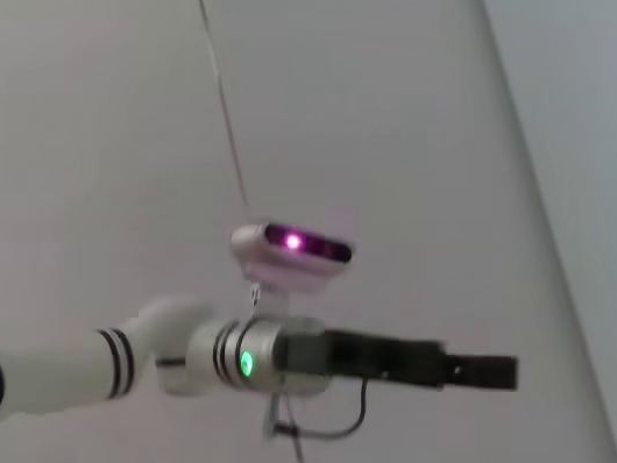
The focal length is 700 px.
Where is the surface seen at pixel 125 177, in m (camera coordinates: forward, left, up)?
(0.828, 0.216, 0.064)

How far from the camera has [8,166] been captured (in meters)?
0.812

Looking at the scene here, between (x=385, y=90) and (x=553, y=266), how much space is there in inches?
11.92

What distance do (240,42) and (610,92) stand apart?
0.421 m

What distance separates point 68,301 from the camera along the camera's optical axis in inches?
31.67

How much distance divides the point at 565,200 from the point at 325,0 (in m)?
0.378

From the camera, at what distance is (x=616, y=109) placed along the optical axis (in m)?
0.718

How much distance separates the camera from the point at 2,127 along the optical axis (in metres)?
0.815

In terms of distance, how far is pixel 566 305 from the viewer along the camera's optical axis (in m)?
0.885

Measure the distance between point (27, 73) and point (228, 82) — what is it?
234 millimetres

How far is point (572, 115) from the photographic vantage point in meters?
0.789

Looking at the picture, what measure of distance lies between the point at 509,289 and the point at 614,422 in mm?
193

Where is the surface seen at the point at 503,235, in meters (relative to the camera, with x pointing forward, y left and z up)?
(0.883, -0.242, -0.005)

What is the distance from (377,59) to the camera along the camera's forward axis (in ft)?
2.894

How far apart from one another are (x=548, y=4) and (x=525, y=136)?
0.167 m

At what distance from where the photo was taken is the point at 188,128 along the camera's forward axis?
2.765ft

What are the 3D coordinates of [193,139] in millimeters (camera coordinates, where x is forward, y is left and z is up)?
(843, 138, 111)

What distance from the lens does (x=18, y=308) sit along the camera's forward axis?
0.796m
